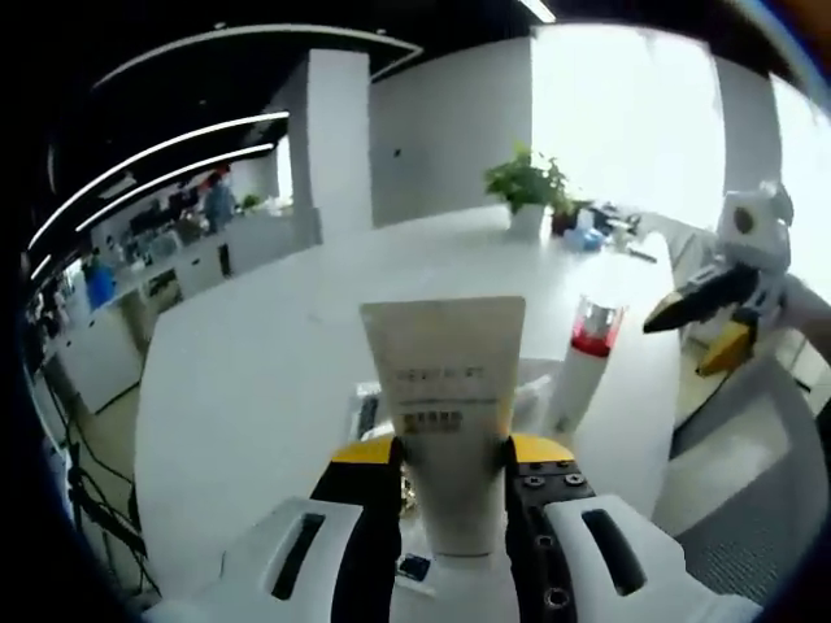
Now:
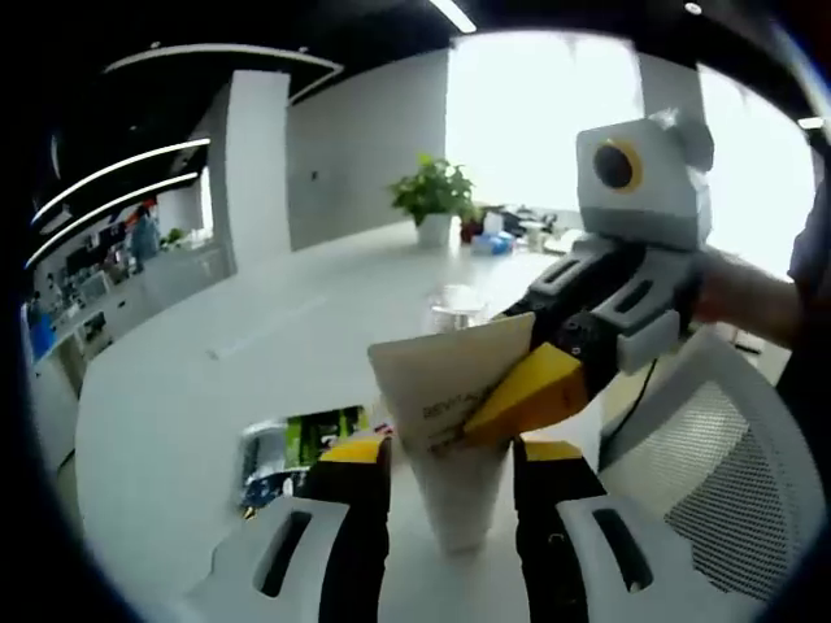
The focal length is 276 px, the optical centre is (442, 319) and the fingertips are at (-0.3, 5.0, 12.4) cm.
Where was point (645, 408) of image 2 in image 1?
[714, 406]
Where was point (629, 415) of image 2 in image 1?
[698, 410]
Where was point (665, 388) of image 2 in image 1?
[731, 392]
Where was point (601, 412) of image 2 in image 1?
[676, 406]
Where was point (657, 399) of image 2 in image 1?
[724, 400]
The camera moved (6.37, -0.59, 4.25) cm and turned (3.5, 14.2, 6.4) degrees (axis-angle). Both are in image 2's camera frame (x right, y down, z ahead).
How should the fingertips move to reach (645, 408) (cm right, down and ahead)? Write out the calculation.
Match in image 1: (714, 406)
Lens distortion: too large to triangulate
Estimated depth ≈ 20.8 cm
Right of the camera ≈ 20.1 cm
Down from the camera ≈ 8.7 cm
Offset = (right, down, depth) − fingertips = (20.1, 8.7, 20.8) − (-0.3, 5.0, 12.4) = (20.4, 3.7, 8.4) cm
Is that point where the fingertips would close? no
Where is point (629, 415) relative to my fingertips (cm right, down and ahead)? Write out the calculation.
Match in image 1: (698, 410)
Lens distortion: too large to triangulate
Estimated depth ≈ 22.5 cm
Right of the camera ≈ 19.3 cm
Down from the camera ≈ 9.9 cm
Offset = (right, down, depth) − fingertips = (19.3, 9.9, 22.5) − (-0.3, 5.0, 12.4) = (19.6, 4.9, 10.1) cm
Is that point where the fingertips would close? no
